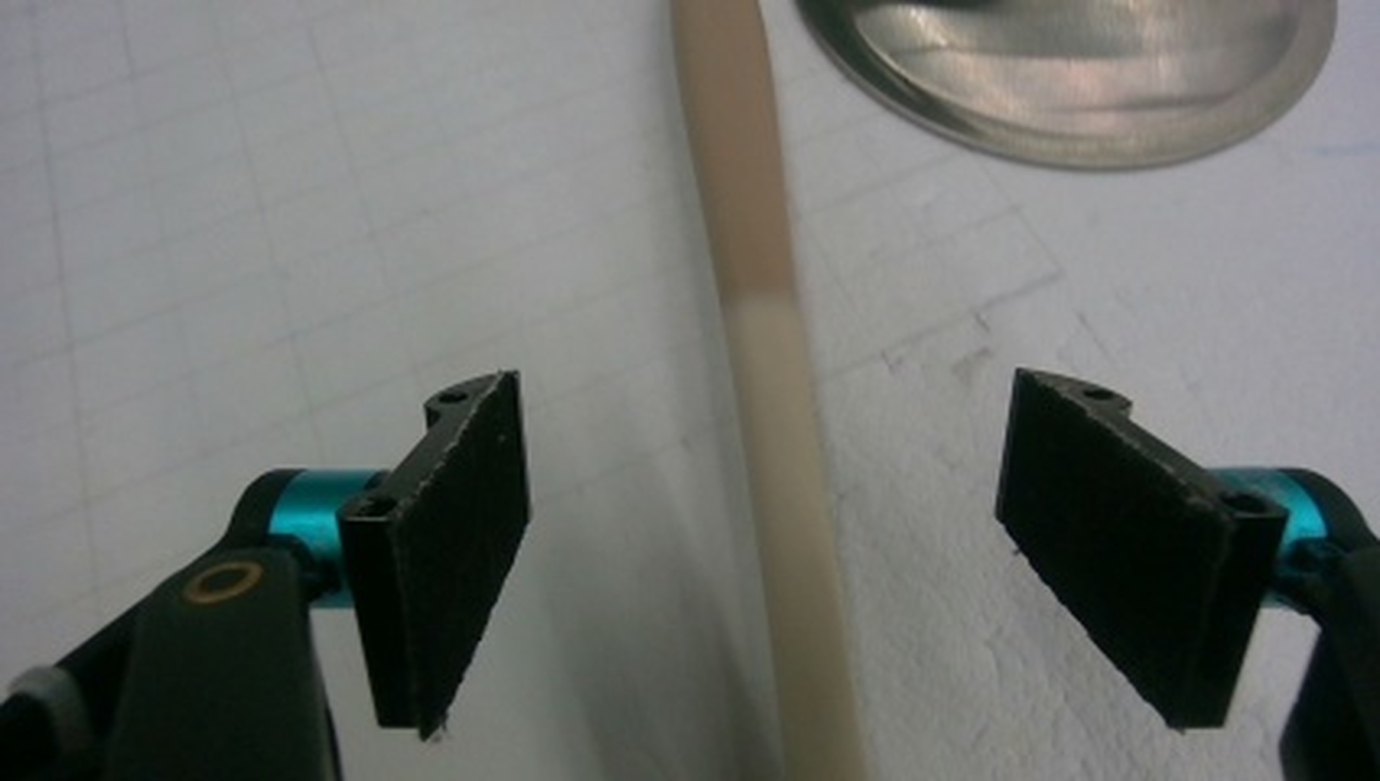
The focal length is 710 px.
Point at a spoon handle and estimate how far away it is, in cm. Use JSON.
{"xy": [720, 37], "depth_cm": 17.9}
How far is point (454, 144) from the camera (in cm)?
17.9
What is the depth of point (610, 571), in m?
0.138
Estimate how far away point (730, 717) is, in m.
0.128
